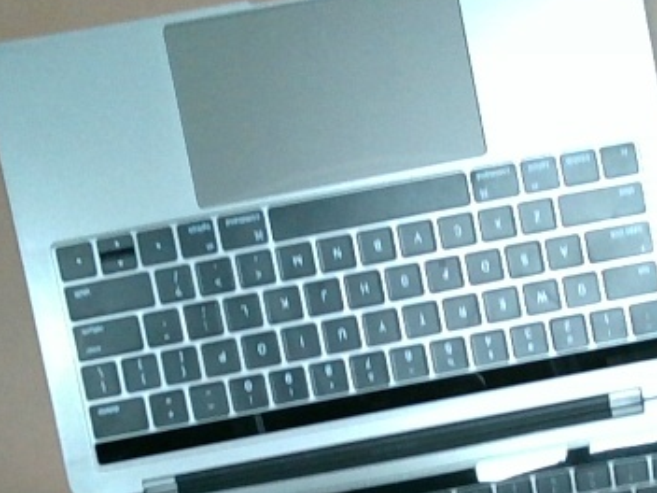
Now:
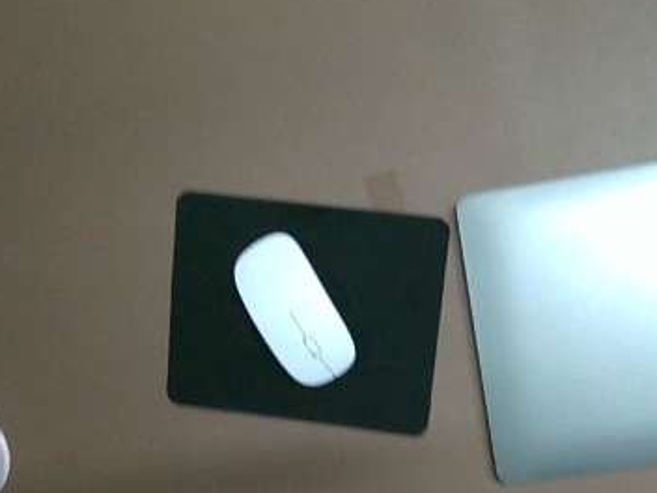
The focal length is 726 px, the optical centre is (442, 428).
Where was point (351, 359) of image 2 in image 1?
out of view
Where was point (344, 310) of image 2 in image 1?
out of view
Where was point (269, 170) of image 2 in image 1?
out of view
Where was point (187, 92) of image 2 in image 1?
out of view
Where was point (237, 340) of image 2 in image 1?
out of view
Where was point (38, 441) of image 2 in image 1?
out of view
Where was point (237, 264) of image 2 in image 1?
out of view
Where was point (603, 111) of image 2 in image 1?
out of view
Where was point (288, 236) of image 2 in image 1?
out of view
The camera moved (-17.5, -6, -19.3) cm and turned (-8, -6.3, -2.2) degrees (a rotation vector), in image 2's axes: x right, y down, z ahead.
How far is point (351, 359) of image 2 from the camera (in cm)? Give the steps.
In image 1: out of view, so can't triangulate
Depth ≈ 53.7 cm
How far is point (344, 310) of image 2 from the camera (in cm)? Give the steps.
In image 1: out of view, so can't triangulate
Depth ≈ 53.8 cm
